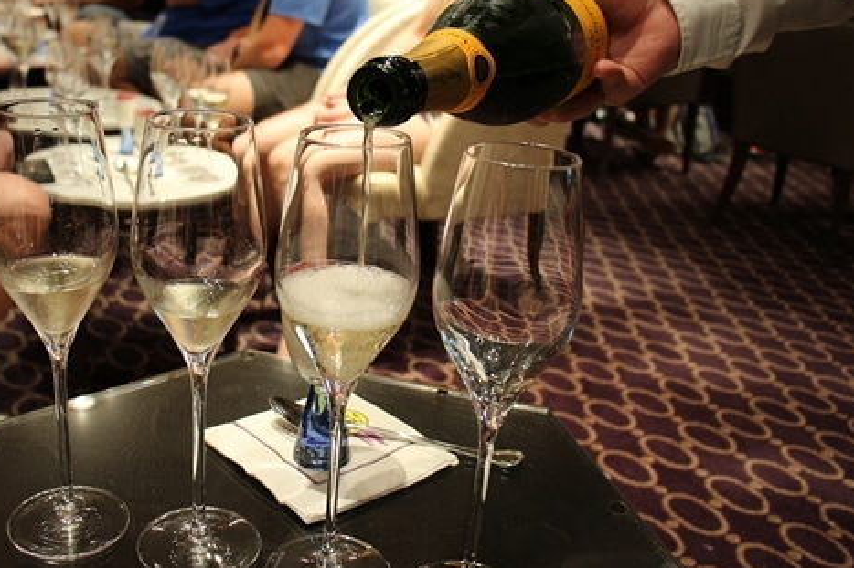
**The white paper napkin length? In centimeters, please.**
Approximately 14.8 centimetres

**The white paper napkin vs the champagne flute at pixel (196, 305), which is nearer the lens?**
The champagne flute

